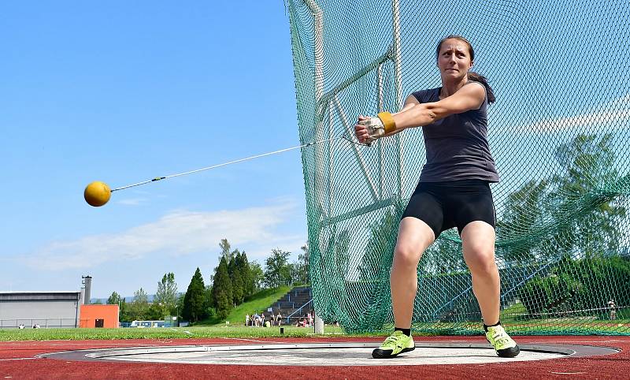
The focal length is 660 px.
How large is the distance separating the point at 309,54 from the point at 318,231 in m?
2.62

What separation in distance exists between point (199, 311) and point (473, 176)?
197ft

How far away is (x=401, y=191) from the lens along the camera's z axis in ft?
25.6

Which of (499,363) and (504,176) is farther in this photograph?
(504,176)

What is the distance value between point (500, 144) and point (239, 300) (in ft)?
203

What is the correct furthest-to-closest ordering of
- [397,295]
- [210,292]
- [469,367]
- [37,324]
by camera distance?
[210,292] > [37,324] > [397,295] > [469,367]

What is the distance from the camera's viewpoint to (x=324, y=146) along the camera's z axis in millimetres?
9227

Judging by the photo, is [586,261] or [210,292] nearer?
[586,261]

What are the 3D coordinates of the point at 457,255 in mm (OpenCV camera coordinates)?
(1734, 793, 8062)

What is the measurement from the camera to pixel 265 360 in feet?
13.0

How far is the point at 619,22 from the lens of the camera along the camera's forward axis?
20.3 ft

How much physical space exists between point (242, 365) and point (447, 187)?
145 cm

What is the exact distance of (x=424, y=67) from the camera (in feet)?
24.6

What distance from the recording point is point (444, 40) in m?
3.69

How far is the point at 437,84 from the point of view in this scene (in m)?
7.18

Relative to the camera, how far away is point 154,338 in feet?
32.1

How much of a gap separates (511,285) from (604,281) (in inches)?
45.6

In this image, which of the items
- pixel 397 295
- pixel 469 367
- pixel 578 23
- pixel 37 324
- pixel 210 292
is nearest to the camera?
pixel 469 367

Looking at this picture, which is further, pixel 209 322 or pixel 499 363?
pixel 209 322

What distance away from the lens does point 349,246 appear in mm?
8648

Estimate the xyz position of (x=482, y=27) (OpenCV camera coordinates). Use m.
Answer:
(1.82, -1.76, 7.18)

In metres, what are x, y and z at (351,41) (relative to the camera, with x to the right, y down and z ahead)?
(0.48, -1.95, 8.69)

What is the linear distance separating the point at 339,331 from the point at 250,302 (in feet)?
178
